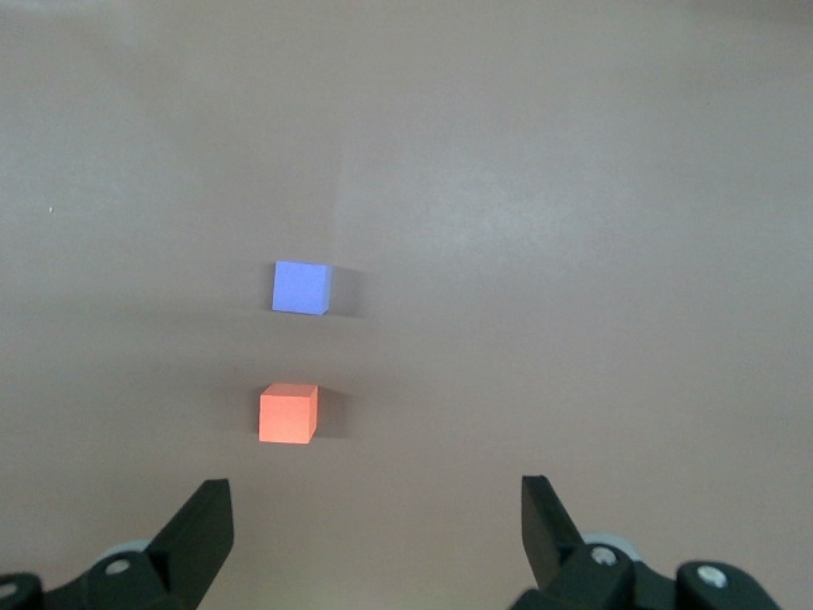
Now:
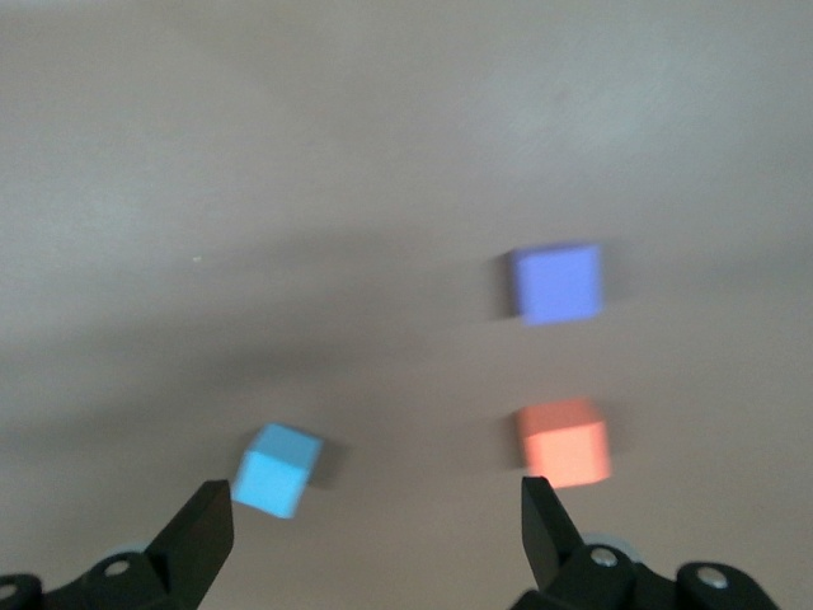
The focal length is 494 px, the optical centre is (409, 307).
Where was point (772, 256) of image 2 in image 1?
[464, 310]
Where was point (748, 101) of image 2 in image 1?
[458, 200]
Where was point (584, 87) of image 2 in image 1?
[354, 162]
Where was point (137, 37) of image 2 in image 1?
[52, 41]
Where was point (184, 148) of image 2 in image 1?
[65, 125]
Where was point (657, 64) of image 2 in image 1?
[403, 160]
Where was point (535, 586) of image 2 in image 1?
on the gripper
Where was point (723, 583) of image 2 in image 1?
on the gripper
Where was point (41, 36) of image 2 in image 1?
out of view
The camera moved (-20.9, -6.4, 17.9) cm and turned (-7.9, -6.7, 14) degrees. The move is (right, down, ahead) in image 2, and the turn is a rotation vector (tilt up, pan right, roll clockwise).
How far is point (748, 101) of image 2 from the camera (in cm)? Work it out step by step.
In image 1: (458, 200)
Lens distortion: small
Corrected for the turn = (458, 200) rotated by (7.9, 6.7, -14) degrees = (482, 108)
Parallax in x = 482 − 748 = -266 px
Pixels from centre = 482 − 409 = 73 px
Depth = (focal length × move right − pixels from centre × move ahead) / parallax = (494 × (-20.9) − 73 × 17.9) / (-266) = (-10324.6 − 1306.7) / (-266) = -11631.3 / (-266) = 43.7 cm
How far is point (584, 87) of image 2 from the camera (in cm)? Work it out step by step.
In image 1: (354, 162)
Lens distortion: small
Corrected for the turn = (354, 162) rotated by (7.9, 6.7, -14) degrees = (367, 99)
Parallax in x = 367 − 584 = -217 px
Pixels from centre = 367 − 409 = -42 px
Depth = (focal length × move right − pixels from centre × move ahead) / parallax = (494 × (-20.9) − (-42) × 17.9) / (-217) = (-10324.6 − (-751.8)) / (-217) = -9572.8 / (-217) = 44.1 cm
